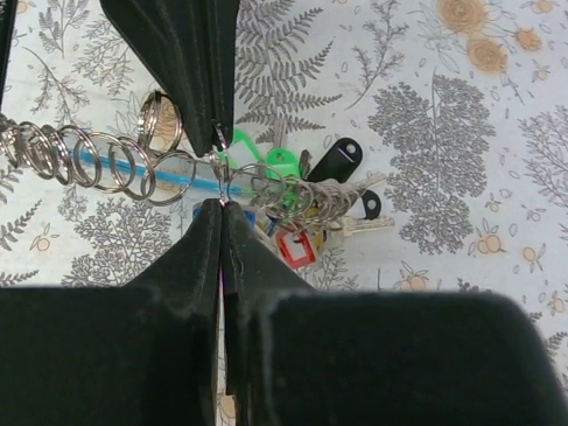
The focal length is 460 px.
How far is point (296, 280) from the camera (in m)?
0.09
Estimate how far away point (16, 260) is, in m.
0.27
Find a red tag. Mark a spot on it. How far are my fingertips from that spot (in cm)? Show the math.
Where the fingertips would meet: at (222, 213), depth ≈ 14.9 cm
Red tag: at (296, 250), depth ≈ 27.7 cm
Forward = object depth - fingertip depth = 27.7 - 14.9 = 12.8 cm
Right of the fingertips ≈ 4.5 cm
Down from the fingertips ≈ 3.9 cm
Total distance = √(forward² + right² + down²) = √(12.8² + 4.5² + 3.9²) = 14.1 cm
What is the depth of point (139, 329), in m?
0.03
